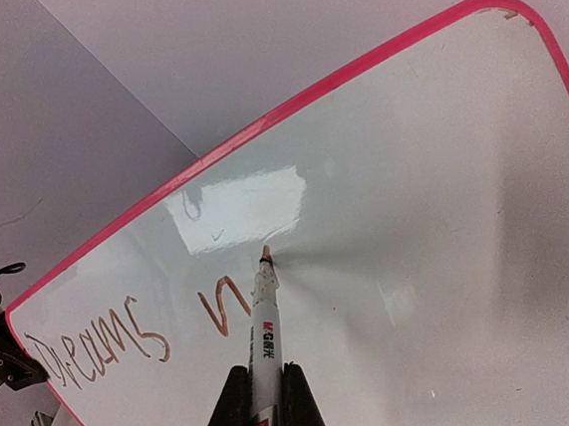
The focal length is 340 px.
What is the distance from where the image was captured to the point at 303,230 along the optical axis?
0.141 metres

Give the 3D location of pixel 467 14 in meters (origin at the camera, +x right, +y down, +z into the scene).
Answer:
(0.067, -0.070, 0.097)

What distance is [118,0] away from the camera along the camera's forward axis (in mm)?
475

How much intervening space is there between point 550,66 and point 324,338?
0.504 feet

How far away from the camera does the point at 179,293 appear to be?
164 mm

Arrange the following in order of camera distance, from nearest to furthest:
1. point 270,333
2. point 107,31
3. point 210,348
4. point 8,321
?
1. point 270,333
2. point 210,348
3. point 8,321
4. point 107,31

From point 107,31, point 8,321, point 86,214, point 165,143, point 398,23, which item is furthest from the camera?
point 165,143

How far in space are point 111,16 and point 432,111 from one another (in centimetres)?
64.8

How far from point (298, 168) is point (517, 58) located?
9.7cm

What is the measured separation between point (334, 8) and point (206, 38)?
9.00 inches

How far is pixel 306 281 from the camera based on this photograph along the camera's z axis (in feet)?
0.484

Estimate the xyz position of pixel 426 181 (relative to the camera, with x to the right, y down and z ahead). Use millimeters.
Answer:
(54, -12, 124)

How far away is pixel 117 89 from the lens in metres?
0.705

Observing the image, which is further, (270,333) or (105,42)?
(105,42)

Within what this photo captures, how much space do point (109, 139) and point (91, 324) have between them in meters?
0.627

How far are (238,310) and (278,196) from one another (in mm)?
61

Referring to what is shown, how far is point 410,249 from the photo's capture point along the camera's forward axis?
0.440ft

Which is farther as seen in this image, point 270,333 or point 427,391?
point 427,391

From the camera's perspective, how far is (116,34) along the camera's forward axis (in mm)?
562

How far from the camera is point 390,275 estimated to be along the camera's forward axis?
13.9 cm

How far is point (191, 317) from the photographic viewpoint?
0.167 metres

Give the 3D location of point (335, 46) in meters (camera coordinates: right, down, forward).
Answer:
(0.070, -0.224, 0.422)

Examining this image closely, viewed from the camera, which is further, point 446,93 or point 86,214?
point 86,214
